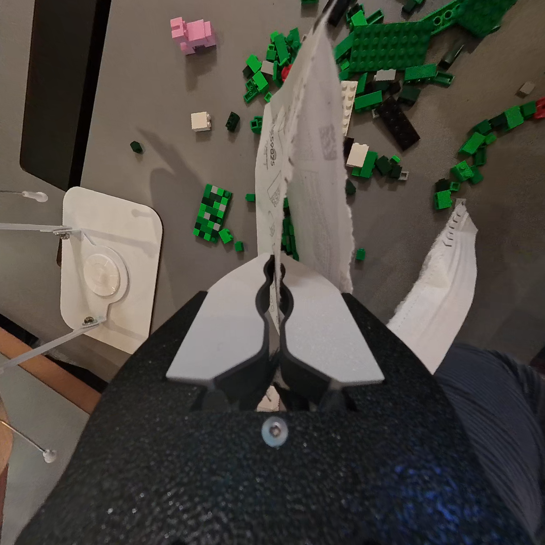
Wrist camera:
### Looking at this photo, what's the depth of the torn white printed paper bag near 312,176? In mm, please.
105

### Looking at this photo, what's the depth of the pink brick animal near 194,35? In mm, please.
237

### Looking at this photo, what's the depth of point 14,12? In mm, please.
299

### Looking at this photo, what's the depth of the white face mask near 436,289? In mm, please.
134

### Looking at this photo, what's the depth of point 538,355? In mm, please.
225

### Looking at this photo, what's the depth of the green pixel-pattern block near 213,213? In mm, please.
278

